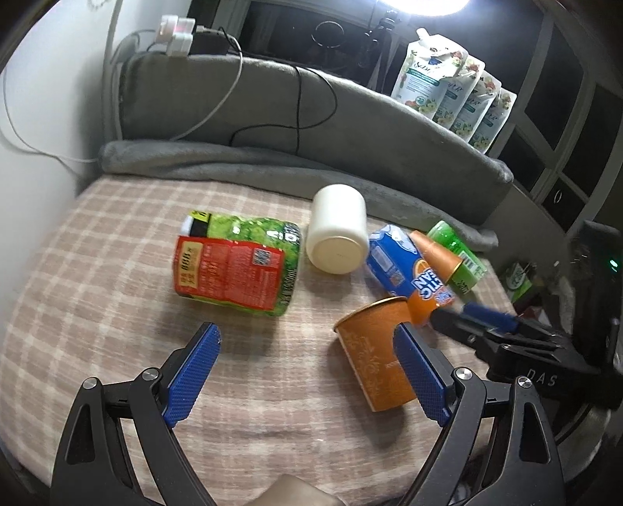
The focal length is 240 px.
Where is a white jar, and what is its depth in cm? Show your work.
Pixel: (338, 245)
Opposite edges: (308, 229), (366, 229)
Apparent size = 366 - 308 = 58 px
Actual size ~ 6.5 cm
Distance from the camera = focal length * actual size / apparent size = 240 * 6.5 / 58 = 26.9 cm
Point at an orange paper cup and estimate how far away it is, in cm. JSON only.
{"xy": [366, 332], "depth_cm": 17.5}
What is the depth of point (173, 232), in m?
0.25
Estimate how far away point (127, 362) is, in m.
0.14
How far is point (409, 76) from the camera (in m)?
0.37
